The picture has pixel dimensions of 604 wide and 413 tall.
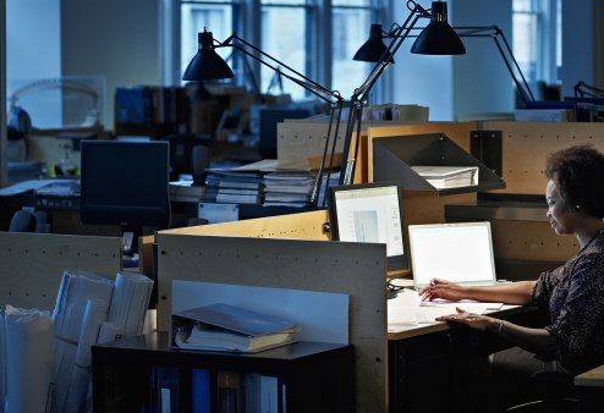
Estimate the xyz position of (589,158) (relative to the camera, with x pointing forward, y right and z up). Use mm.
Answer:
(4169, 934, 156)

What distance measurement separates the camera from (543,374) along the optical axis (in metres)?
4.07

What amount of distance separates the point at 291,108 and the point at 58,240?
6.55m

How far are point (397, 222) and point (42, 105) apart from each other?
621 cm

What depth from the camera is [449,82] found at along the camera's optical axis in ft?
45.0

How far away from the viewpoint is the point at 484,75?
14.3m

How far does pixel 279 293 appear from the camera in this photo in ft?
12.3

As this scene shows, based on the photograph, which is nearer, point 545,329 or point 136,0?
point 545,329

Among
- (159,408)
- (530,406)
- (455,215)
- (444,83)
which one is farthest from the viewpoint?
(444,83)

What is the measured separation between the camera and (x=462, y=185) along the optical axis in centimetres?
485

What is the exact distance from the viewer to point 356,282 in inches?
143

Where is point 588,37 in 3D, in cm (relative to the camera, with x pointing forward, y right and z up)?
(785, 176, 104)

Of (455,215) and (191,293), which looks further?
(455,215)

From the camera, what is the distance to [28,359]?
372cm

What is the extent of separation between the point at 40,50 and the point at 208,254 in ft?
22.7

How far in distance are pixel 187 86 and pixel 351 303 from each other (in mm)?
7264

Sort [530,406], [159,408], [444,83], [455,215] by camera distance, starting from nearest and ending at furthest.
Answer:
[159,408] → [530,406] → [455,215] → [444,83]

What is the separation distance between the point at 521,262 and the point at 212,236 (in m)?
1.79

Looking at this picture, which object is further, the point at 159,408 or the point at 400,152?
the point at 400,152

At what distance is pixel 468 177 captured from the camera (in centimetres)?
490

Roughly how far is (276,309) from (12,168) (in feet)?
16.7

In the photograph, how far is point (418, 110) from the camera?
6.10m

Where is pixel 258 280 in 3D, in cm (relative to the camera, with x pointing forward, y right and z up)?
(379, -13, -21)
